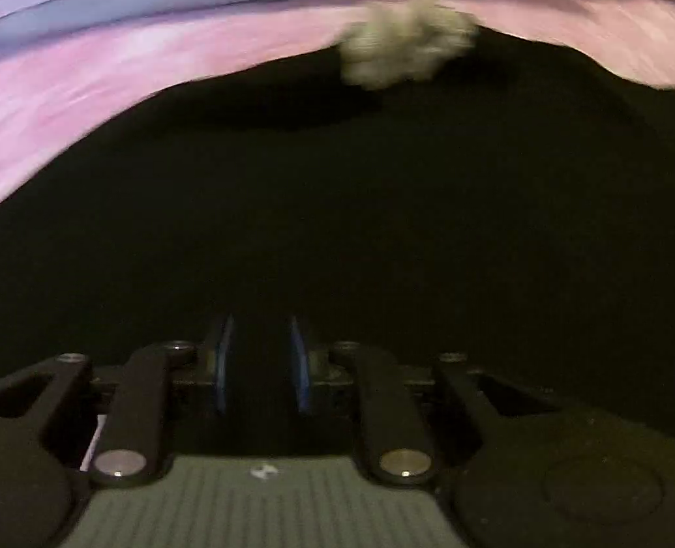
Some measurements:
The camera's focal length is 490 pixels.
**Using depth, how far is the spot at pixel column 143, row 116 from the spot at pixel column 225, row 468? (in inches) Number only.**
9.4

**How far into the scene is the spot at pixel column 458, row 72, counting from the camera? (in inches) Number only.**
11.8

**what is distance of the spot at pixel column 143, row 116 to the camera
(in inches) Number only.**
9.8

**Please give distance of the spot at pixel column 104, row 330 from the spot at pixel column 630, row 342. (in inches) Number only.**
8.8

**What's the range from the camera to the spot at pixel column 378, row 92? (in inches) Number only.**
11.1

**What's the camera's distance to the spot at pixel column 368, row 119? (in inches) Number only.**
10.5

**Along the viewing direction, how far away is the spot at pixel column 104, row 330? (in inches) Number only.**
6.9

